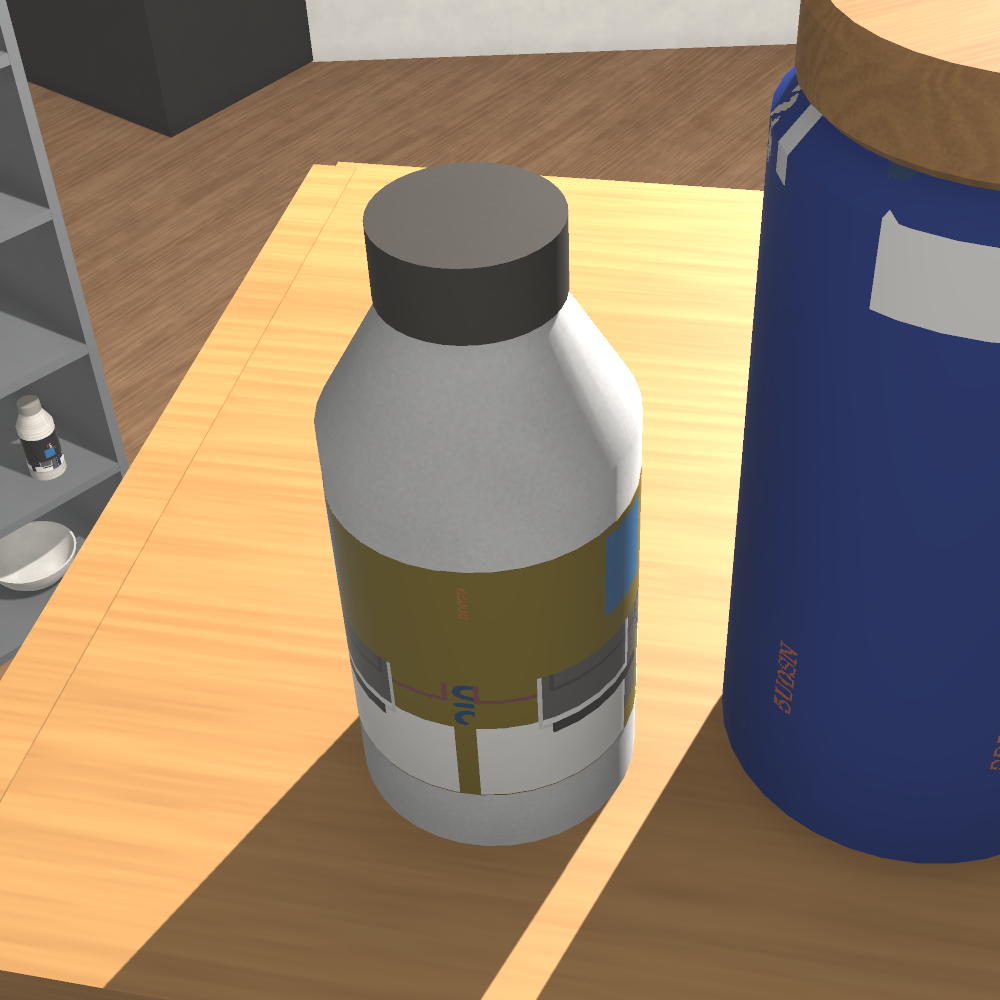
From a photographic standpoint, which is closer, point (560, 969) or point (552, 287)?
point (552, 287)

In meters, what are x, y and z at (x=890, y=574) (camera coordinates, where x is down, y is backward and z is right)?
(0.011, -0.224, 0.058)

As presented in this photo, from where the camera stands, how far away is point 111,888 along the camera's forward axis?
27.5cm

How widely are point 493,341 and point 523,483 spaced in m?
0.022

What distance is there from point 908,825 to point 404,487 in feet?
0.349

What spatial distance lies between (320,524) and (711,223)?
16.1 centimetres

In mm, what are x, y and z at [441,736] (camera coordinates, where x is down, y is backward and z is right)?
(40, -260, -10)

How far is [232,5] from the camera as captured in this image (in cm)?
326.1

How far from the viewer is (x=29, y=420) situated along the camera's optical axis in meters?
2.026

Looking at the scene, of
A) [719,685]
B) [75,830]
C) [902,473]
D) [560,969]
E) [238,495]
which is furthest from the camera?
[238,495]

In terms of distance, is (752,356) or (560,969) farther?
(560,969)

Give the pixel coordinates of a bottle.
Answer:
(484, 513)

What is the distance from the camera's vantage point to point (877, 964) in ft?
0.844

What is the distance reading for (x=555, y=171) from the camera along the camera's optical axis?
10.154ft

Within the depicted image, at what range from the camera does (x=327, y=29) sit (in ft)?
11.393

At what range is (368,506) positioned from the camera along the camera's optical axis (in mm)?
232

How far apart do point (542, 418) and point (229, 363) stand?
0.188 m

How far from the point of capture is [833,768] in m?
0.257
